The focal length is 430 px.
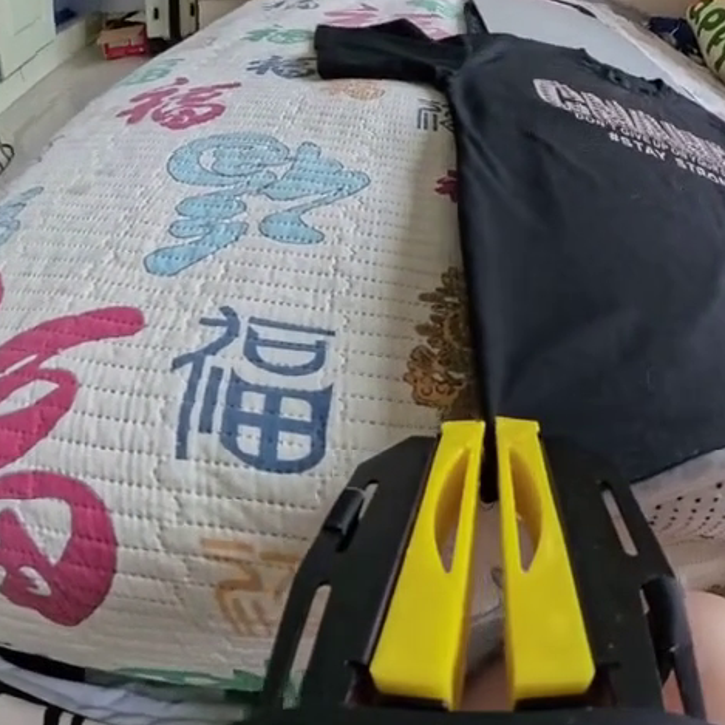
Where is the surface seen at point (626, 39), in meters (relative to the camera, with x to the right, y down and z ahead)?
(0.814, -1.185, 1.109)

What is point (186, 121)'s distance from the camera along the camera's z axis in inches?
18.28

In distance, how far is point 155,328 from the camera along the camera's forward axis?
11.28 inches

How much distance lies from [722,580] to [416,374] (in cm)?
29.5

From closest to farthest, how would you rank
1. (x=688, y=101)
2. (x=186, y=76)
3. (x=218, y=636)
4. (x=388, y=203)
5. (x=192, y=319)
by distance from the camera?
(x=218, y=636) → (x=192, y=319) → (x=388, y=203) → (x=186, y=76) → (x=688, y=101)

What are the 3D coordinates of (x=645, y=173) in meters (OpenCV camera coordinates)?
(0.345, -0.259, 0.456)

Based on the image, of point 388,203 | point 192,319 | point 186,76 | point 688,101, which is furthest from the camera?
point 688,101

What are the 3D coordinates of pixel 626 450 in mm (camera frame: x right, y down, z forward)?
(174, 57, 249)

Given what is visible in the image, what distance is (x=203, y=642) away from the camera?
0.242m

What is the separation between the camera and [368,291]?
12.92 inches

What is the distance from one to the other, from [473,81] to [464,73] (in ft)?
0.095

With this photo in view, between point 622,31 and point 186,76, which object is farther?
point 622,31

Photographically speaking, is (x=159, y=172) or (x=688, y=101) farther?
(x=688, y=101)

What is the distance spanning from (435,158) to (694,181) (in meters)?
0.388

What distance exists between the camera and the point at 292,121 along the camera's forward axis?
1.552 ft

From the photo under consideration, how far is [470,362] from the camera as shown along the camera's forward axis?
0.970 feet

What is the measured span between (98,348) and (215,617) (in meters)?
0.181

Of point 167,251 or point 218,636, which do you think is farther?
point 167,251

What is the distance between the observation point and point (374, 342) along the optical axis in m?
0.299

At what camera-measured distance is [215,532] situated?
0.746ft

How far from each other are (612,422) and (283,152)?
40.2 cm

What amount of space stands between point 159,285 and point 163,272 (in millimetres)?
12

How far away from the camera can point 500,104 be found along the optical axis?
20.03 inches
